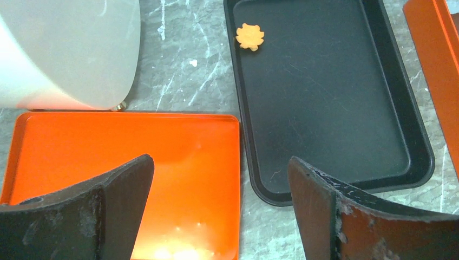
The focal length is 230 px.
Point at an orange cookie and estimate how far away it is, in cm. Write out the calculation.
Pixel: (249, 37)
Opposite edges: (237, 35), (263, 39)
Size in pixels = sqrt((263 - 237)**2 + (39 - 35)**2) = 26 px
Actual size ~ 3.9 cm
Depth = focal length * actual size / size in pixels = 230 * 3.9 / 26 = 34.5 cm
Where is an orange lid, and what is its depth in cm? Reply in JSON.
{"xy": [71, 145], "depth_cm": 33.6}
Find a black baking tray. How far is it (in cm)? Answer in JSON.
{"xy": [329, 106], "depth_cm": 34.2}
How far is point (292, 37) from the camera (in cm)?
36.9
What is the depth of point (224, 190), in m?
0.32
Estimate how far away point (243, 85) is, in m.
0.35
